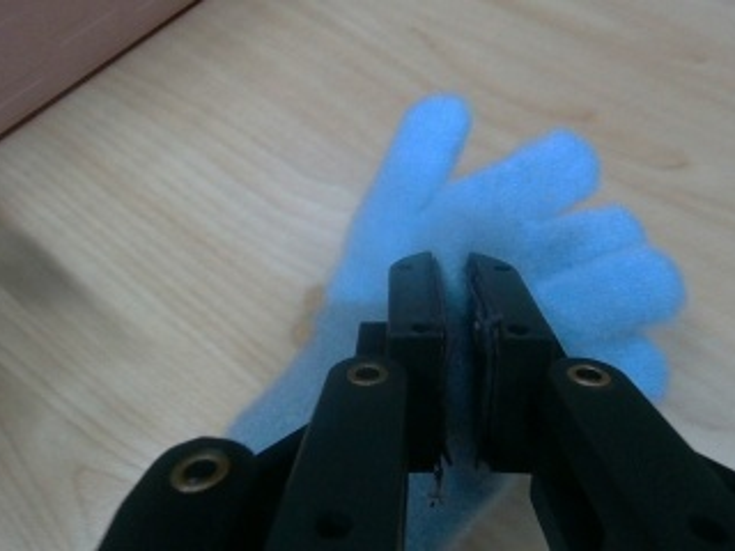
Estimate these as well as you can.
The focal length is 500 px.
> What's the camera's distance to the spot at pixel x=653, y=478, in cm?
about 5 cm
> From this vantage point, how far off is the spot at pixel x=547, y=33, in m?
about 0.23 m
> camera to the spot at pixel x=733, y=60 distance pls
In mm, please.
about 216 mm
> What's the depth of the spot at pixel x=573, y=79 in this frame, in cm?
about 22 cm
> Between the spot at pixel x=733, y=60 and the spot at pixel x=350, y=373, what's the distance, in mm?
about 249 mm
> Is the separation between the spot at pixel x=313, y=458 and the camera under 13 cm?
yes
